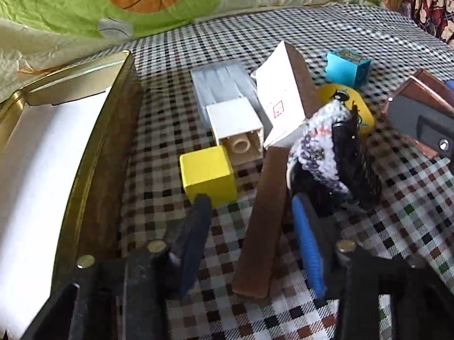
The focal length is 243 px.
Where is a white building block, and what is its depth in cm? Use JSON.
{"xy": [238, 129], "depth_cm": 15.8}
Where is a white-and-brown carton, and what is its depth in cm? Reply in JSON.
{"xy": [285, 93], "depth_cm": 16.2}
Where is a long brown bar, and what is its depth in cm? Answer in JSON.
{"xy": [264, 224], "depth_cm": 11.3}
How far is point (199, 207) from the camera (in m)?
0.103
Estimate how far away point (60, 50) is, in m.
0.333
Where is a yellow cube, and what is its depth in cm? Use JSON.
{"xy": [208, 175], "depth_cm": 13.4}
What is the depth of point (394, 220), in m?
0.132
